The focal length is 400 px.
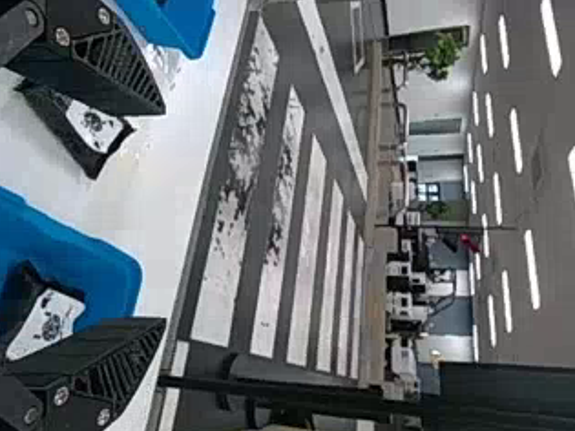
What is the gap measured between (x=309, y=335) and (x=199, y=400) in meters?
1.905

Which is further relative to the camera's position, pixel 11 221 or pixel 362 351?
pixel 362 351

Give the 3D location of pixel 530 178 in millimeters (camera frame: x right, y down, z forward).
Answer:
(3882, -600, 6127)

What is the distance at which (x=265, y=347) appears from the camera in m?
2.862

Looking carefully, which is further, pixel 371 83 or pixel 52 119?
pixel 371 83

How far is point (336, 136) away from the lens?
5.126 m

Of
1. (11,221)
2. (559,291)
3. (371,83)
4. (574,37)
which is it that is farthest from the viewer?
(371,83)

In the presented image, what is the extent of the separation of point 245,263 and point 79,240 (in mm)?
2207

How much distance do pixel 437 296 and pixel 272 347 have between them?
903.0 centimetres

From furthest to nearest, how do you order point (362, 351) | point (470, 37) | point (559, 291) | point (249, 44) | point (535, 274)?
point (470, 37) > point (362, 351) > point (535, 274) > point (559, 291) > point (249, 44)

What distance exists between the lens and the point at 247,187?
8.586 feet

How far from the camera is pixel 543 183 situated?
18.146 ft

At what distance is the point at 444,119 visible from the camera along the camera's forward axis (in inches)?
400.24

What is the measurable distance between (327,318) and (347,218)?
1.645 metres

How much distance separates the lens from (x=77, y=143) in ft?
1.494

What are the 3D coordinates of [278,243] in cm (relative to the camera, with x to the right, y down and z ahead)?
(-6.8, 22.1, 312.0)

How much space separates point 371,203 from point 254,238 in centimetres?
483.9

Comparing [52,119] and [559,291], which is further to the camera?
[559,291]

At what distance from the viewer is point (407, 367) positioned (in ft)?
28.573

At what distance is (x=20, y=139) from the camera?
0.412 m

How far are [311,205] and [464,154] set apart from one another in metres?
8.012

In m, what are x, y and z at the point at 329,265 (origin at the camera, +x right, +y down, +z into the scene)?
(0.493, 0.584, 4.610)

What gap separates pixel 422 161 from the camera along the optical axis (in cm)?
1074.3
